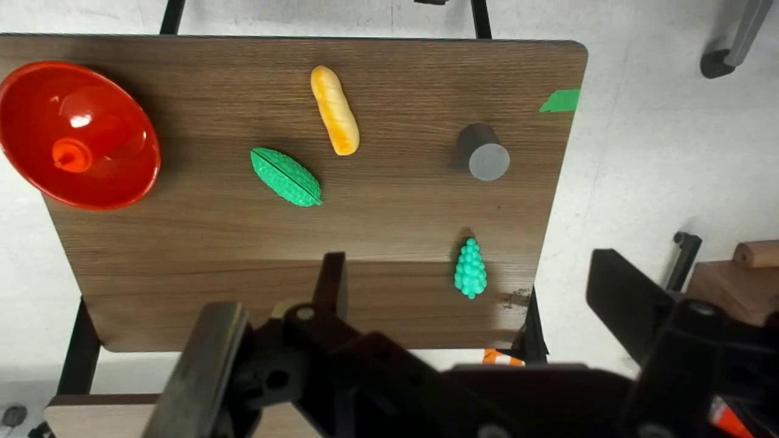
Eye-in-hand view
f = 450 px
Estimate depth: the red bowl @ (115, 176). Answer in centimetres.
That's 50.2 cm.
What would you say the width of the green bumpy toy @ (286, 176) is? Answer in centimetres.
Just about 4.2 cm.
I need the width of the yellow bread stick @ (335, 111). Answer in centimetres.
Around 3.2 cm across.
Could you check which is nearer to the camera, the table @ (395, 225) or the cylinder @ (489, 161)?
The cylinder is closer.
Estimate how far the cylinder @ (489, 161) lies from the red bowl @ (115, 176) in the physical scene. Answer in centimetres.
They're about 41.6 cm apart.
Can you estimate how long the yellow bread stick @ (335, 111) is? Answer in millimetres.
Somewhere around 101 mm.
